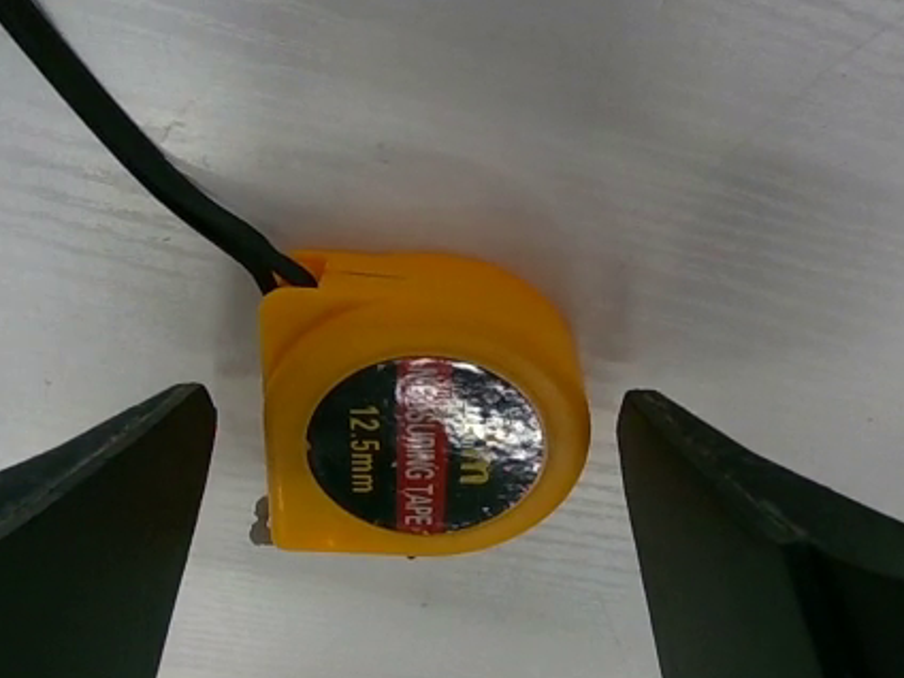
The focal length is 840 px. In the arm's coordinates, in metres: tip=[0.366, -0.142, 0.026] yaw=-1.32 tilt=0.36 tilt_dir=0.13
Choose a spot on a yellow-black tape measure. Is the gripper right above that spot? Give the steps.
Yellow-black tape measure: pixel (421, 425)
Spot straight below the gripper: (412, 404)
Gap right in the picture ≈ 0.002 m
Gap up in the picture ≈ 0.004 m
Picture right, in the arm's axes = (cos(yaw), sin(yaw)) = (cos(-1.32), sin(-1.32)) = (0.248, -0.969)
Picture up, in the arm's axes = (-sin(yaw), cos(yaw)) = (0.969, 0.248)
Move = gap right * picture right + gap up * picture up = 0.002 * (0.248, -0.969) + 0.004 * (0.969, 0.248) = (0.004, -0.001) m
Target = tip + move = (0.366, -0.142) + (0.004, -0.001) = (0.370, -0.143) m
Distance to move = sqrt(0.004^2 + (-0.001)^2) = 0.004 m
Lined up (within 0.02 m)? 0.004 < 0.02, so yes
